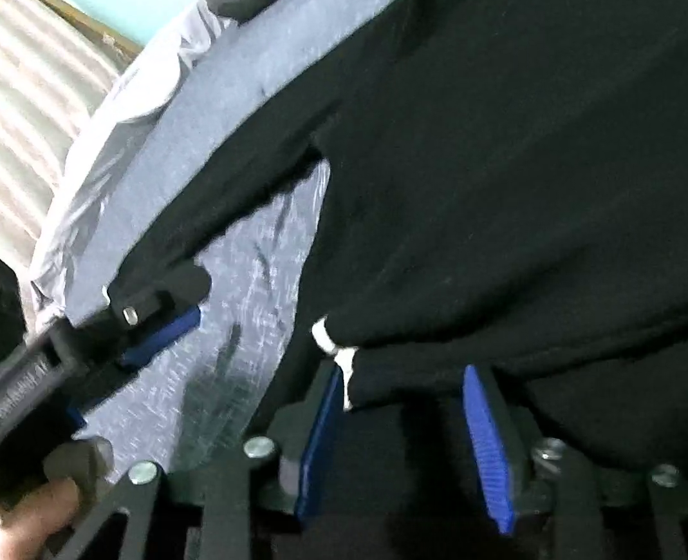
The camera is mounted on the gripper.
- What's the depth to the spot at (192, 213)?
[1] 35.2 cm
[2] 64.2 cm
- 1
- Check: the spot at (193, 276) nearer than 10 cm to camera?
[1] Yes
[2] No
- 2
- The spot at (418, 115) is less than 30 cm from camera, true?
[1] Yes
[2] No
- 1
